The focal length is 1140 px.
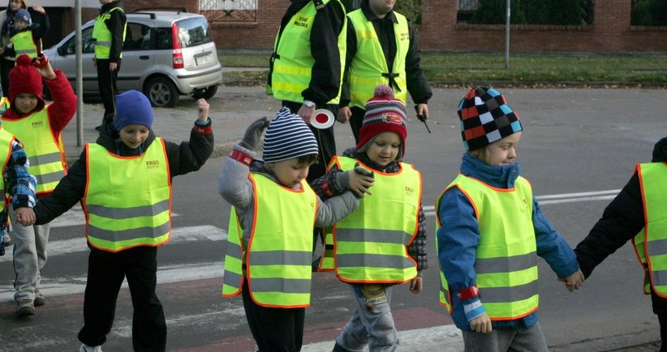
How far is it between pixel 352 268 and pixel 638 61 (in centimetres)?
2690

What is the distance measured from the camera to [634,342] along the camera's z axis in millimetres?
6763

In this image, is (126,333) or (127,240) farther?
(126,333)

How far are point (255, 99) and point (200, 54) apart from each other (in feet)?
6.19

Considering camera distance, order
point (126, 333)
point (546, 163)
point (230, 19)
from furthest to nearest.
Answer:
1. point (230, 19)
2. point (546, 163)
3. point (126, 333)

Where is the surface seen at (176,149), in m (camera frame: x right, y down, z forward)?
(-0.84, -0.14, 6.11)

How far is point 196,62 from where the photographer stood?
20.2 meters

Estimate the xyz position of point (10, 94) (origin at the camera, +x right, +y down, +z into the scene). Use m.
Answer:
(-2.08, -0.52, 7.31)

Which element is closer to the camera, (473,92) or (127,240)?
(473,92)

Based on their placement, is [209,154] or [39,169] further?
[39,169]

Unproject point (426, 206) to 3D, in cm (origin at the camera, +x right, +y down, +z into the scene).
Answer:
(90, 30, 1103)

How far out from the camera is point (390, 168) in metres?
5.40

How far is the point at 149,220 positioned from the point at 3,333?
1823mm

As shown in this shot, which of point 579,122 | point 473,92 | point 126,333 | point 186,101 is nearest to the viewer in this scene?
point 473,92

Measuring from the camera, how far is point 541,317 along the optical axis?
7608 millimetres

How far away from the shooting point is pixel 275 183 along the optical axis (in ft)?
16.4

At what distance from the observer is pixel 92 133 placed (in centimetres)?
1615

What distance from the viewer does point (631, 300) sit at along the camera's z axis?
811 cm

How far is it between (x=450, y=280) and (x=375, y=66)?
4124mm

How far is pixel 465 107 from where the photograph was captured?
190 inches

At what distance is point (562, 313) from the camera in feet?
25.4

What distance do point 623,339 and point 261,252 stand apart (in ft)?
9.43

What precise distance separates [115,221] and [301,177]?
1.31 metres
